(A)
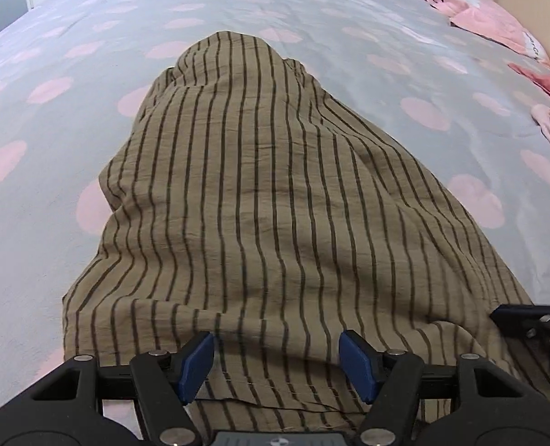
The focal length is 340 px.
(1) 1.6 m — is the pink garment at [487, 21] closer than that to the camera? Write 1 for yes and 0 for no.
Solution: 1
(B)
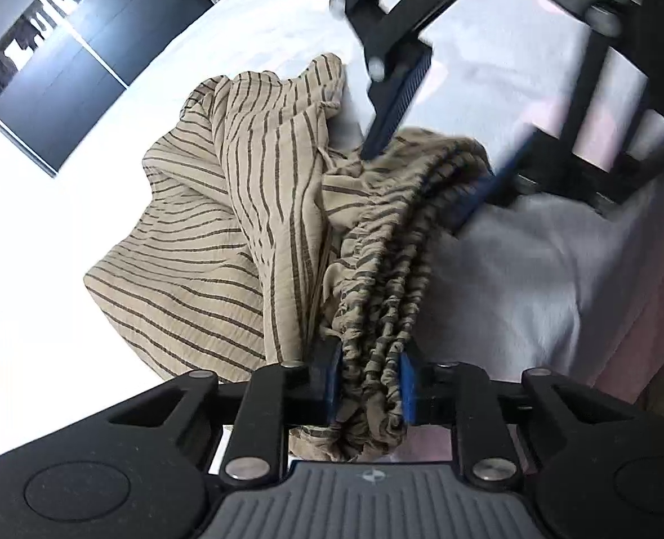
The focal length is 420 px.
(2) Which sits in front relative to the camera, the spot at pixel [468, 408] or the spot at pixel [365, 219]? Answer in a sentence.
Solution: Looking at the spot at pixel [468, 408] and the spot at pixel [365, 219], the camera sits closer to the spot at pixel [468, 408].
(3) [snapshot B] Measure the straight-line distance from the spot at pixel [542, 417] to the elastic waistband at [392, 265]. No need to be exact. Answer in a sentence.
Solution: The direct distance between the spot at pixel [542, 417] and the elastic waistband at [392, 265] works out to 0.08 m.
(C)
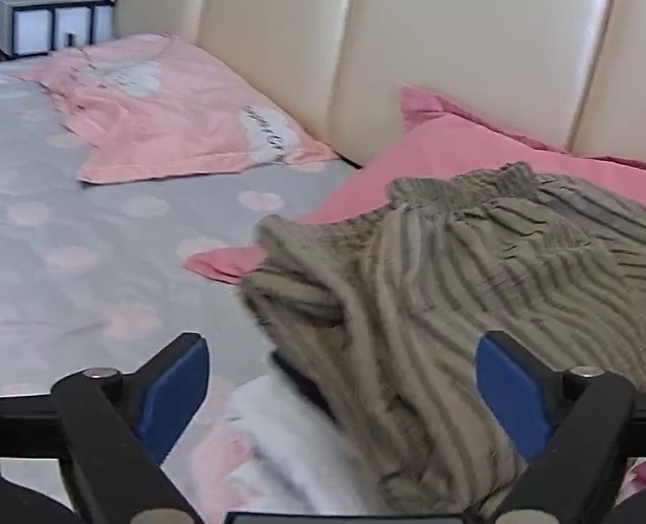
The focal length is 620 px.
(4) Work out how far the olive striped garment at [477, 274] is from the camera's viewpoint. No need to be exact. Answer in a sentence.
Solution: Seen from the camera, the olive striped garment at [477, 274] lies at a depth of 0.34 m.
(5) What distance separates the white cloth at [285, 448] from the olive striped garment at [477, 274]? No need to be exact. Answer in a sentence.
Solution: As the crow flies, the white cloth at [285, 448] to the olive striped garment at [477, 274] is 0.15 m.
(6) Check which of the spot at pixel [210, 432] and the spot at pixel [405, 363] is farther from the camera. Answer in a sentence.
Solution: Between the spot at pixel [210, 432] and the spot at pixel [405, 363], the greater distance from the camera belongs to the spot at pixel [210, 432].
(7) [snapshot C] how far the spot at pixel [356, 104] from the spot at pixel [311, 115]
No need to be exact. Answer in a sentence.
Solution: A straight line from the spot at pixel [356, 104] to the spot at pixel [311, 115] would be 0.12 m long.
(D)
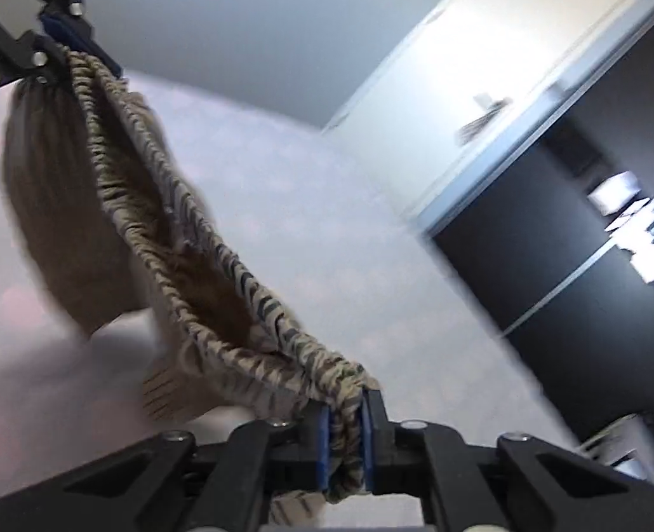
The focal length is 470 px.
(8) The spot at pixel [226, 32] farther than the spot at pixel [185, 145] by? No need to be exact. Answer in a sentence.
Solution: Compared with the spot at pixel [185, 145], the spot at pixel [226, 32] is farther from the lens by 0.96 m.
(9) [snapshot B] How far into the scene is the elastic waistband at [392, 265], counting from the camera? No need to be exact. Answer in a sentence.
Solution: In camera coordinates, the elastic waistband at [392, 265] has a depth of 0.15 m.
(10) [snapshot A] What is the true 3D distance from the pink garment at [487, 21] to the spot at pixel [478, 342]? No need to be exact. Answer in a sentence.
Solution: The distance of the pink garment at [487, 21] from the spot at pixel [478, 342] is about 1.16 m.
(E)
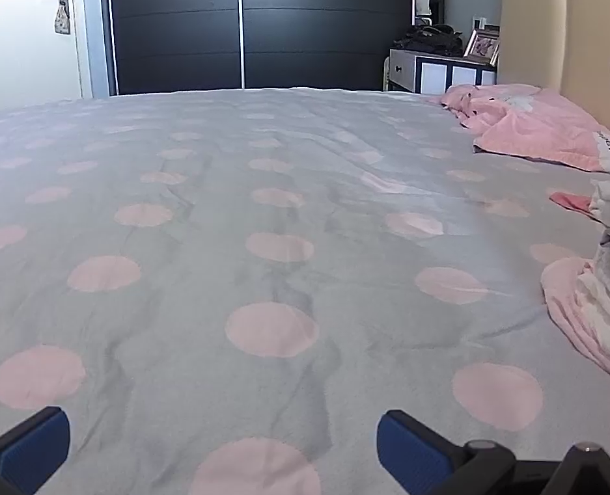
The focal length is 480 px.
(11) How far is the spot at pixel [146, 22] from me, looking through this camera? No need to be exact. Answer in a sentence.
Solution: The image puts the spot at pixel [146, 22] at a depth of 2.29 m.
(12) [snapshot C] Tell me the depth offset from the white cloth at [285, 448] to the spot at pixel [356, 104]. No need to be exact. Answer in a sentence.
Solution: The range offset of the spot at pixel [356, 104] beyond the white cloth at [285, 448] is 0.70 m.
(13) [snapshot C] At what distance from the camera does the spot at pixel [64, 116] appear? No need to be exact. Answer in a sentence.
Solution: Relative to the camera, the spot at pixel [64, 116] sits at a depth of 1.12 m.
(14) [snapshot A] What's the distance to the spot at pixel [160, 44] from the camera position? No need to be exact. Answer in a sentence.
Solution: The spot at pixel [160, 44] sits 0.45 m from the camera.
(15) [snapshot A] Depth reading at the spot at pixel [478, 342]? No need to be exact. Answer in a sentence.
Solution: The camera is separated from the spot at pixel [478, 342] by 0.17 m.
